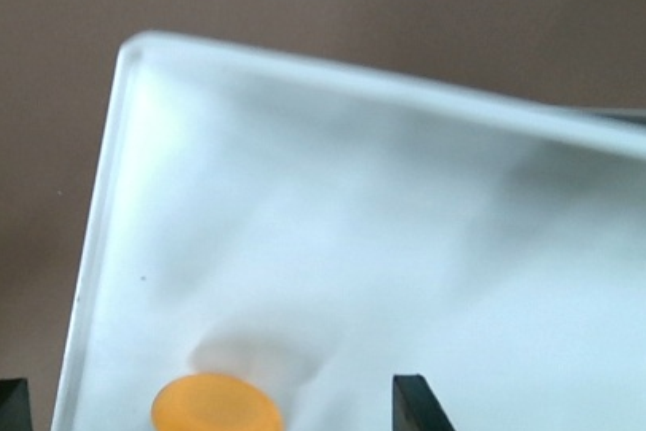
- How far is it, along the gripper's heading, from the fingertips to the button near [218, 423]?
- 0.3 inches
